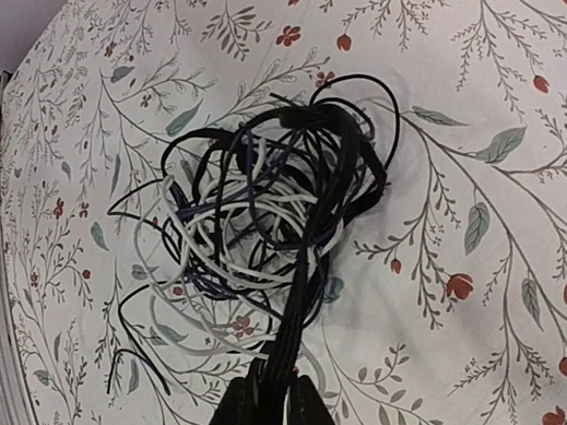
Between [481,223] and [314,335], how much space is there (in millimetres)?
93

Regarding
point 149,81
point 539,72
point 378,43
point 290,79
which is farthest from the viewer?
point 149,81

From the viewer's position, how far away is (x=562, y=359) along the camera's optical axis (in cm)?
11.9

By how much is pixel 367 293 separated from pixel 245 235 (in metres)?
0.07

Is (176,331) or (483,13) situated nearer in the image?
(483,13)

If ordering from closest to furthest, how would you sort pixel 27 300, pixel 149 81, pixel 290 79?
1. pixel 290 79
2. pixel 149 81
3. pixel 27 300

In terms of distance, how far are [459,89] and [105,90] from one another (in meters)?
0.29

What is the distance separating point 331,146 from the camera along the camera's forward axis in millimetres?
179

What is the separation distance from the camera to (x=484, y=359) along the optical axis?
13.6 cm

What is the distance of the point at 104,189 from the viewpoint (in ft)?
0.88

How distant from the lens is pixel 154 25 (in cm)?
28.9

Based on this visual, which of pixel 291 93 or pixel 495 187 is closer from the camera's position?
pixel 495 187

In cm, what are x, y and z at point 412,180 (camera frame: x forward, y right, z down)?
(16.6, 6.0, -1.4)

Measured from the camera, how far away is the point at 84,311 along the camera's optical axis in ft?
0.83

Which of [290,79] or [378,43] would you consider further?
[290,79]

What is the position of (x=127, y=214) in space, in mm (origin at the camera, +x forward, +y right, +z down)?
(249, -111, 2)

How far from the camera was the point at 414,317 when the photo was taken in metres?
0.15

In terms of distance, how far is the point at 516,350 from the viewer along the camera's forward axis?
130 millimetres

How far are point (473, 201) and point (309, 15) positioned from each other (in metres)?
0.15

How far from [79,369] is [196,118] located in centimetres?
21.4

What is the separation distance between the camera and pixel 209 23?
0.25 meters

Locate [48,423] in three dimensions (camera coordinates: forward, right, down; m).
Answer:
(0.257, -0.212, 0.197)

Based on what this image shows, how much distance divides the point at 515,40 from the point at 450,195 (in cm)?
9.1
